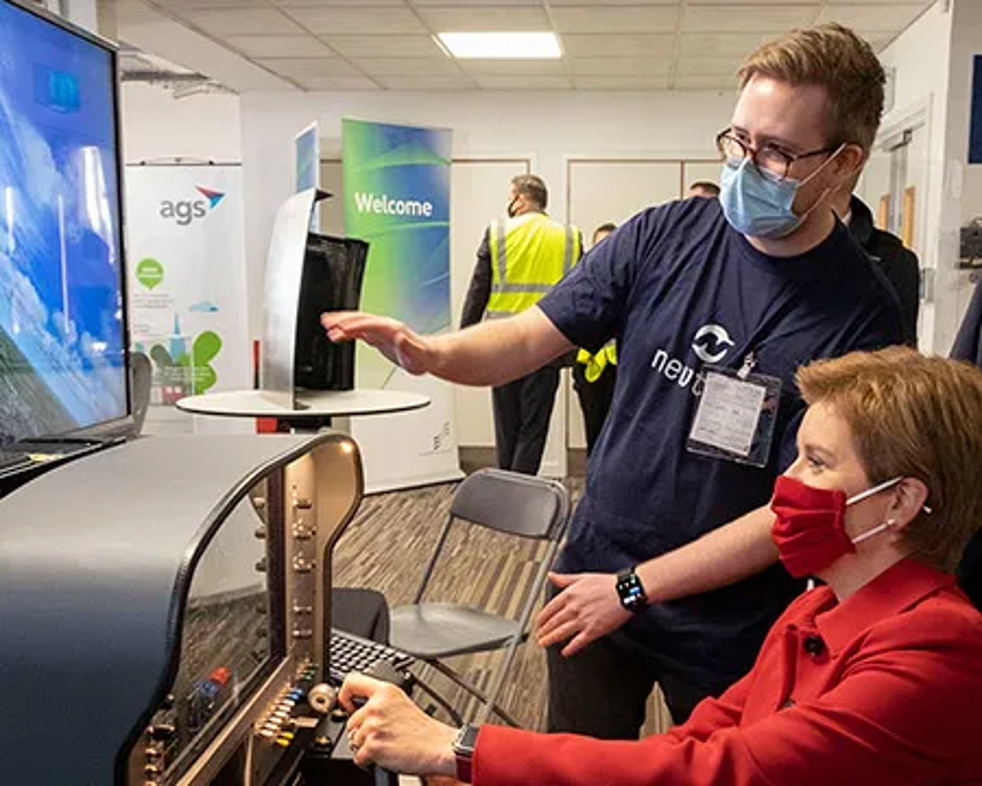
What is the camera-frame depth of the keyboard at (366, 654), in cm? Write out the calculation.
Edges: (329, 655), (414, 660)
Actual size across the line of sight ≈ 13.6 cm
Size in pixels = sqrt((414 - 329)^2 + (660 - 655)^2) = 85 px
Focal length ≈ 1010 px
Depth = focal length * actual size / size in pixels = 1010 * 13.6 / 85 = 161.6 cm
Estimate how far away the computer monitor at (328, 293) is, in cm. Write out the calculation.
Edges: (337, 236), (321, 390)
Actual size across the line of sight ≈ 33.4 cm
Size in pixels = sqrt((337 - 321)^2 + (390 - 236)^2) = 155 px
Depth = focal length * actual size / size in pixels = 1010 * 33.4 / 155 = 217.6 cm
